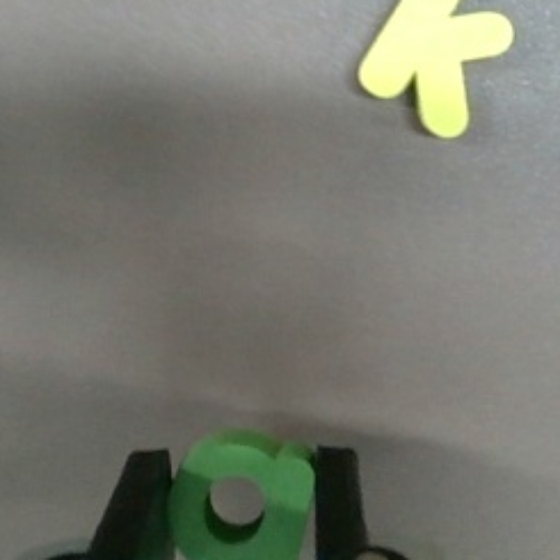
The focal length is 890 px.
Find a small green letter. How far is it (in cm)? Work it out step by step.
Pixel: (261, 549)
Edge pixels: (170, 513), (300, 541)
Apparent size = sqrt((300 - 170)^2 + (541 - 513)^2) = 133 px
Real size: about 2.3 cm
Distance = focal length * real size / apparent size = 890 * 2.3 / 133 = 15.4 cm
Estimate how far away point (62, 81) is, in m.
0.165
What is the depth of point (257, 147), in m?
0.166
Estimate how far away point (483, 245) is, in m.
0.167
